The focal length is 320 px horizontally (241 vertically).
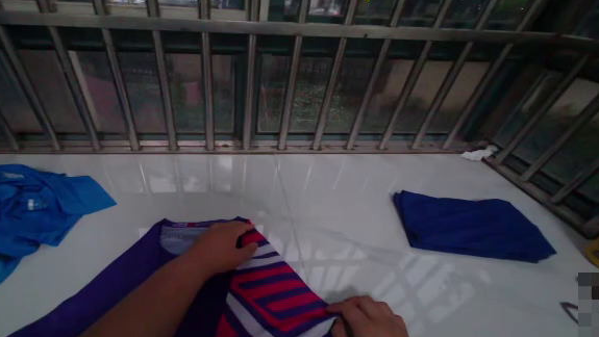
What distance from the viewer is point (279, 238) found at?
4.058 feet

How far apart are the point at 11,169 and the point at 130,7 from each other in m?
0.511

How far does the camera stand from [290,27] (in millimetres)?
640

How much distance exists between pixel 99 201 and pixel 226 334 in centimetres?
44.9

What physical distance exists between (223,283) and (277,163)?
20.60 inches

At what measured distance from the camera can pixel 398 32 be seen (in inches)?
27.74

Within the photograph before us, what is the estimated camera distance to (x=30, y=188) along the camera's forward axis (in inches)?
23.26

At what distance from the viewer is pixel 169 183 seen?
98.5cm

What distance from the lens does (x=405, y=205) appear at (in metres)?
0.760

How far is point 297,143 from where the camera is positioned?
0.952m

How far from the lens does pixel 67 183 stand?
2.157 feet

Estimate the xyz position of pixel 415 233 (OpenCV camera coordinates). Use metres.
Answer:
(0.231, 0.171, 0.703)

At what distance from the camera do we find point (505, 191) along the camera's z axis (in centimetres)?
93.9

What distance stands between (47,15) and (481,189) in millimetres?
1173

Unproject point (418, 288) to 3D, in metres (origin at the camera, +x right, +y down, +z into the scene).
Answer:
(0.505, 0.682, 1.521)

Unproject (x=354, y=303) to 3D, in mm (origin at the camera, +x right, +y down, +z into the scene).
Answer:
(77, 261, 506)

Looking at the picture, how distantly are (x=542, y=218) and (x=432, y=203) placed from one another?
294mm

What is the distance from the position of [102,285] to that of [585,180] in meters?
1.022
